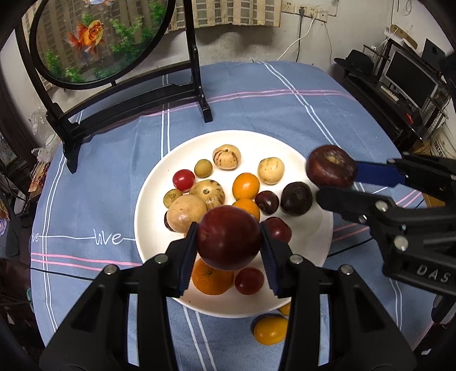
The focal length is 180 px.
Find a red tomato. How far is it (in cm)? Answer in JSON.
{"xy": [184, 178], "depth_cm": 22.9}
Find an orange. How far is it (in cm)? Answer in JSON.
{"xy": [246, 186], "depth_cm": 21.7}
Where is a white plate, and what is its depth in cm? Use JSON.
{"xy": [312, 228], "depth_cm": 20.4}
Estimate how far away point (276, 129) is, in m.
0.308
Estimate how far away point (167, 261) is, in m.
0.073
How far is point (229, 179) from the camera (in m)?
0.254
